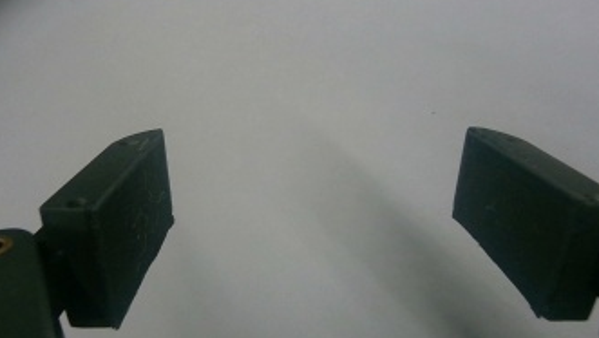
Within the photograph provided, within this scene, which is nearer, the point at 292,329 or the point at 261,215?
the point at 292,329

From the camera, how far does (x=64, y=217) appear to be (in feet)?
0.224

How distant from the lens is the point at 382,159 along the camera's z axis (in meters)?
0.158

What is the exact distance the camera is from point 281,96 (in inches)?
7.45

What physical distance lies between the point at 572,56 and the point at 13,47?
35.8 centimetres

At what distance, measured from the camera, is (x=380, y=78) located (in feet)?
0.583

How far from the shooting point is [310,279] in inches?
5.64

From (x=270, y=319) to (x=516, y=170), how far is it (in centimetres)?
9.6

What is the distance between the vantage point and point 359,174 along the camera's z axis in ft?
0.517

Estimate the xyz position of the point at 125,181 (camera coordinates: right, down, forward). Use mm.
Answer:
(-36, 3, 80)

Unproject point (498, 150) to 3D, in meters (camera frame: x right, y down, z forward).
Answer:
(0.043, -0.004, 0.087)

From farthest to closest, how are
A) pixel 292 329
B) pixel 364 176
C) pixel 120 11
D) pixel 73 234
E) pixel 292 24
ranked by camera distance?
pixel 120 11
pixel 292 24
pixel 364 176
pixel 292 329
pixel 73 234

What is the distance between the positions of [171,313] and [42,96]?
18.5 centimetres

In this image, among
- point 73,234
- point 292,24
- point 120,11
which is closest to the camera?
point 73,234

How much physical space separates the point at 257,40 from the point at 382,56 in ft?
0.233

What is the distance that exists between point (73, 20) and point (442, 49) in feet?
0.864

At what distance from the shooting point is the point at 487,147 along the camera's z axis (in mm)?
90

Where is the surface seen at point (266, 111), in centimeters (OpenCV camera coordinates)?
(-1.6, -2.8, 18.7)

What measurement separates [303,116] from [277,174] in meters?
0.030

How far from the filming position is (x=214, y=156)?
184mm

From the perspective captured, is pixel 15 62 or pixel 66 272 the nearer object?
pixel 66 272

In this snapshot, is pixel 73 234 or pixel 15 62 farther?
pixel 15 62

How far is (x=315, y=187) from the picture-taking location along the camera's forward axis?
16.1 cm
